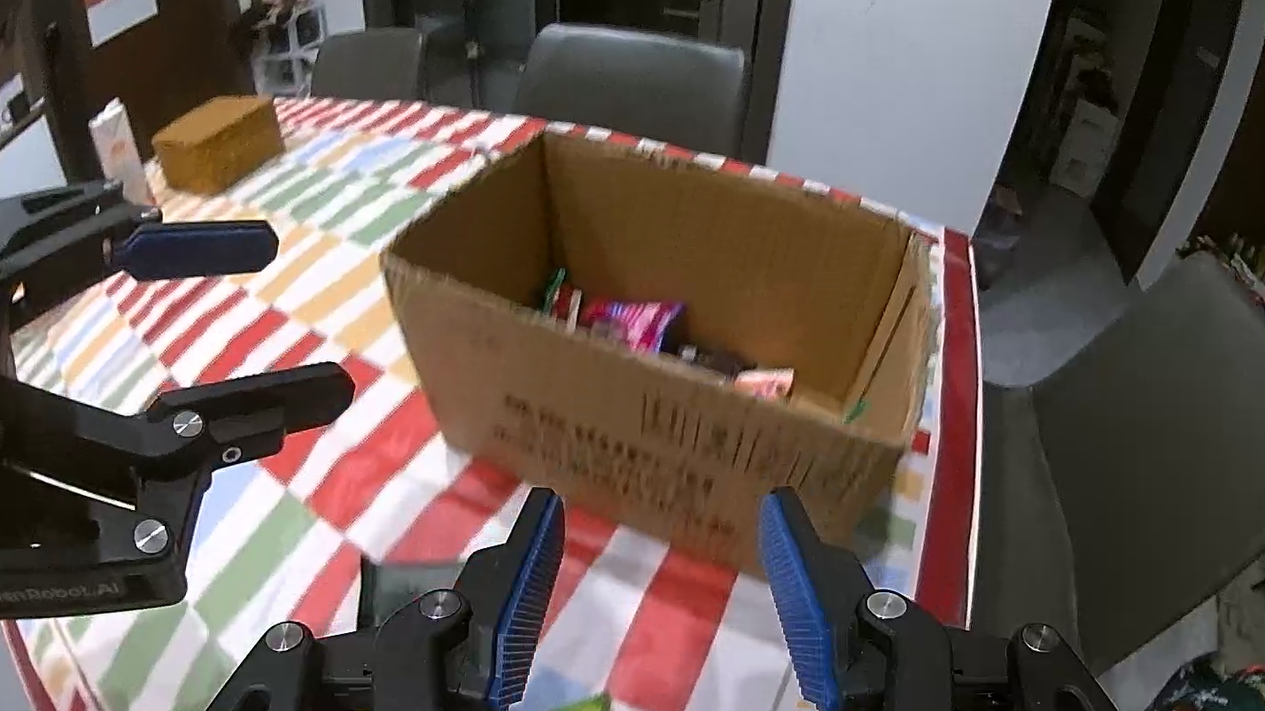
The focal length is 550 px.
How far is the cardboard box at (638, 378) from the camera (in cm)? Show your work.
Physical size ≈ 19.0 cm
Endpoints: (599, 511), (701, 165)
Size in pixels = sqrt((701 - 599)^2 + (511 - 165)^2) = 361 px
Depth = focal length * physical size / size in pixels = 550 * 19.0 / 361 = 28.9 cm
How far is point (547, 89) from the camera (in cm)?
75.1
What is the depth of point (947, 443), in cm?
33.9
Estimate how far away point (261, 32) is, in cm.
143.6
